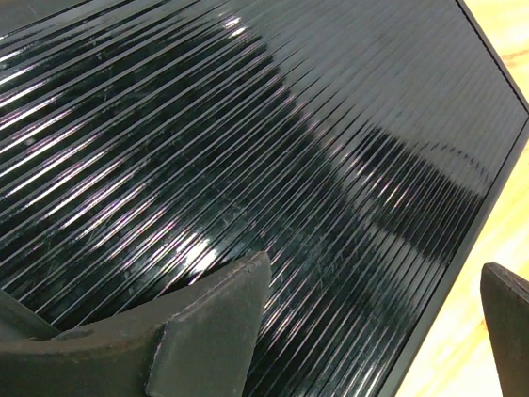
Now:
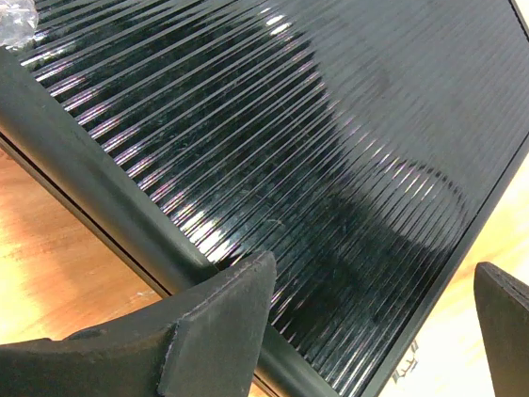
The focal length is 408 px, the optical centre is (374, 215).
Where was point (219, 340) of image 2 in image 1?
on the gripper
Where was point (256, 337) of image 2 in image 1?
on the gripper
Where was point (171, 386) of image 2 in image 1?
on the gripper
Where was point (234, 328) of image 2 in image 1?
on the gripper
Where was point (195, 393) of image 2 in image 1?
on the gripper
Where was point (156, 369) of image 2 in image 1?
on the gripper
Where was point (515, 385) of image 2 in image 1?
on the gripper
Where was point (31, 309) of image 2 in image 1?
out of view
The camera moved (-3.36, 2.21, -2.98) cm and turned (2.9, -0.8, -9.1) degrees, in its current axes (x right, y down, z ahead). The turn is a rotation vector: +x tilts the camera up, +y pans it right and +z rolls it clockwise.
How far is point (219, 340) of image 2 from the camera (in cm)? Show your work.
Match in image 1: it moves with the camera, so can't triangulate
Depth ≈ 10.1 cm
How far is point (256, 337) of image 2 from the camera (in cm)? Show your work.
Match in image 1: it moves with the camera, so can't triangulate
Depth ≈ 13.1 cm
